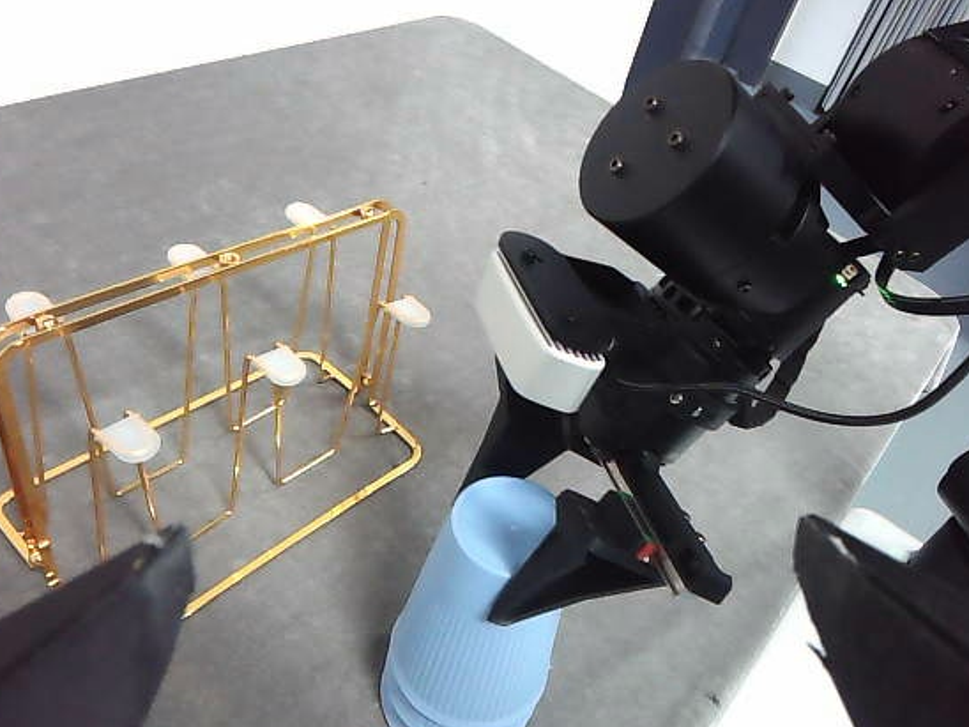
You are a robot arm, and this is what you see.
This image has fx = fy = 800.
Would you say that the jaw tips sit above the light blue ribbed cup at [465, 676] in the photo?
yes
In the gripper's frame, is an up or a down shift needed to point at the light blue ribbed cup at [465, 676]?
down
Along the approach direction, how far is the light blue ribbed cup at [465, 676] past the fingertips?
7.5 in
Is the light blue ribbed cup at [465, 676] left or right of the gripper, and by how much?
0.6 in left
